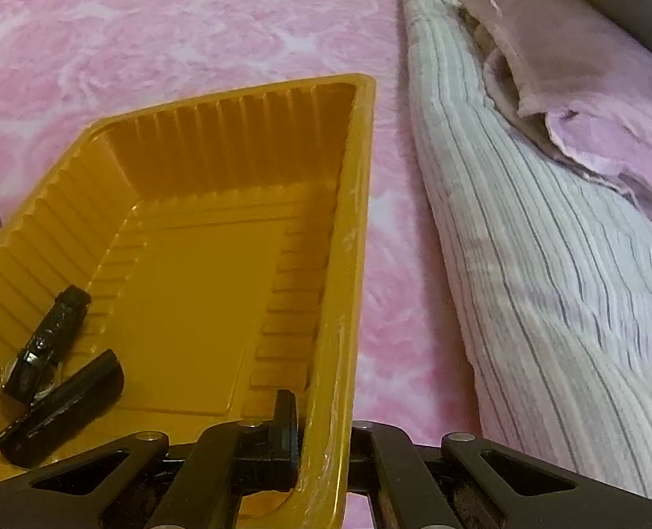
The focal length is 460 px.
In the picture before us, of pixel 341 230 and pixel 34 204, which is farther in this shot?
pixel 34 204

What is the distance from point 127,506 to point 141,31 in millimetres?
575

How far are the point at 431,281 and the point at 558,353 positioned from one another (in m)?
0.15

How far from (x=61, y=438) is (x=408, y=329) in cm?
23.6

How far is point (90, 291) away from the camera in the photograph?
260mm

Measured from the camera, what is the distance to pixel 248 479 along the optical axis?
0.273ft

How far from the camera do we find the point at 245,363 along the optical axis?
0.20 metres

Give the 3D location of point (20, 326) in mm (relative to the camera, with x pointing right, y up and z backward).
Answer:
(-164, -31, -209)

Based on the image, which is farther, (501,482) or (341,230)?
(341,230)

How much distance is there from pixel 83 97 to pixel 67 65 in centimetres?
7.1

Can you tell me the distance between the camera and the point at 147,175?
12.17 inches

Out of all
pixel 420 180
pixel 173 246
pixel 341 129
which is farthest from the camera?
pixel 420 180

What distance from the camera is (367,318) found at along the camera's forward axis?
321 millimetres

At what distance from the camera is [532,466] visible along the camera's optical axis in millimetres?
69

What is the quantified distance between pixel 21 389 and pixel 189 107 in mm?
199

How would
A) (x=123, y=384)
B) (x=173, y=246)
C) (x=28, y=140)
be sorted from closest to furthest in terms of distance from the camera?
(x=123, y=384) < (x=173, y=246) < (x=28, y=140)

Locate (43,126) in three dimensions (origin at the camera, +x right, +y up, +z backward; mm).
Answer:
(-243, 125, -338)

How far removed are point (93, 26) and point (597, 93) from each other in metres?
0.56

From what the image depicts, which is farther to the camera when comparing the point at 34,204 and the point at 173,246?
the point at 173,246

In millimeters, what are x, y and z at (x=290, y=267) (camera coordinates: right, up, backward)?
(-17, -1, -230)

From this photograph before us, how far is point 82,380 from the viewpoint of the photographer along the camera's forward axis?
0.602 ft

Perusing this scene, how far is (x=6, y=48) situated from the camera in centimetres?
39.3

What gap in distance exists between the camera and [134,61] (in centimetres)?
44.3
